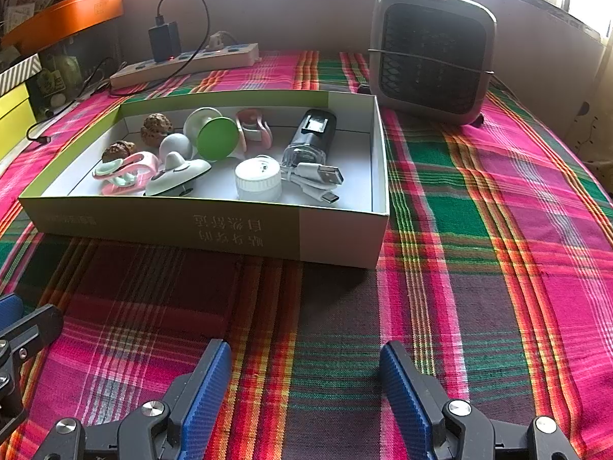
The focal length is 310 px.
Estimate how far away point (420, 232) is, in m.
0.169
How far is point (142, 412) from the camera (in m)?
0.069
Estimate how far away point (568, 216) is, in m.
0.183
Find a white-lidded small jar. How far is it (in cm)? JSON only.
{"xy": [258, 178], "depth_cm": 16.6}
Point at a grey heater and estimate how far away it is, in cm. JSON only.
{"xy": [430, 38], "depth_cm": 20.1}
